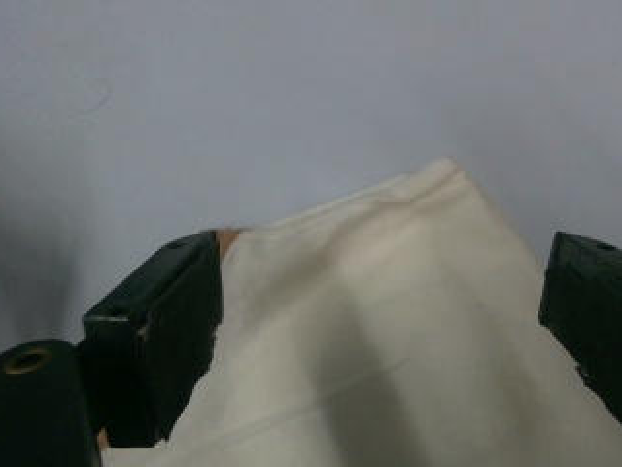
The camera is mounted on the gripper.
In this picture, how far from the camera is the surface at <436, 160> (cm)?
15.7
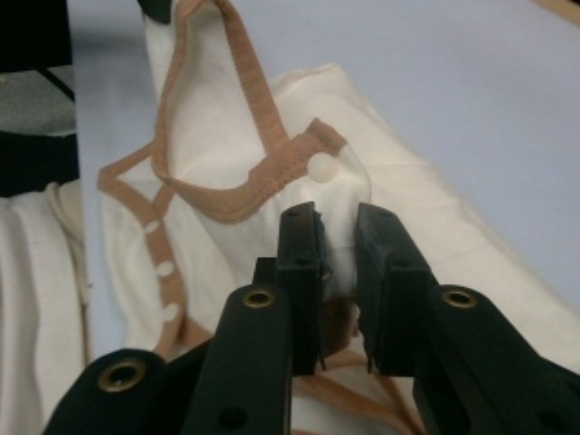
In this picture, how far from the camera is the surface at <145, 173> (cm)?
25.7
